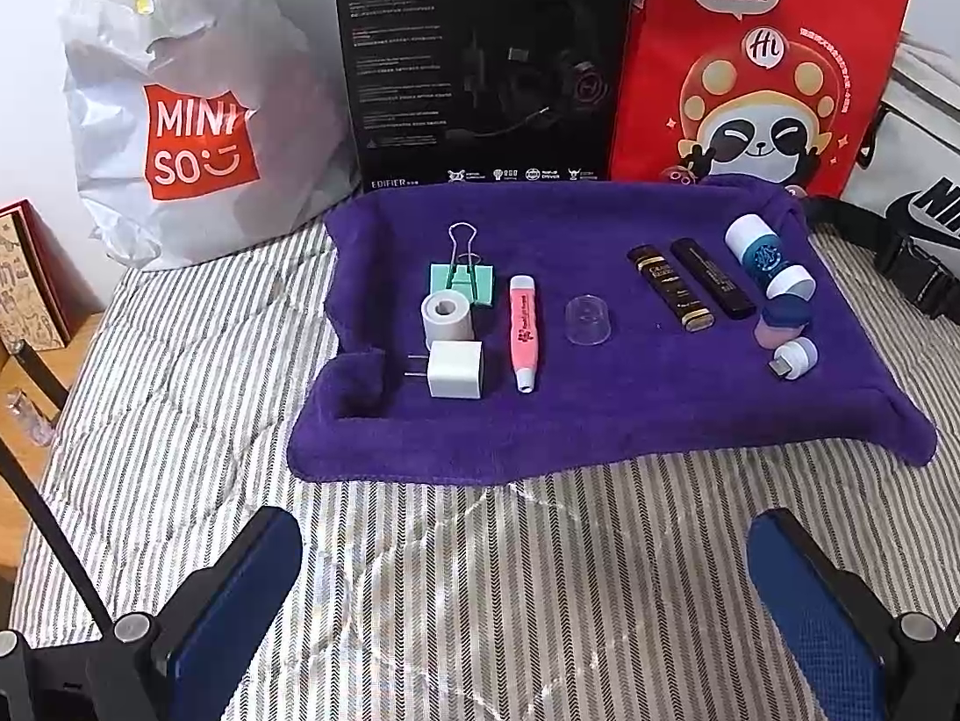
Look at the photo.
Would shoving the white USB adapter leftward bring it closer to the middle of the picture? yes
To keep the white tape roll from colliding with the blue-and-white bottle seen at (754, 247), which sideways direction in the image should it not be moved, left or right? right
After flipping this image so left swaps with right, is the red paper bag seen at (762, 39) on the left or right? left
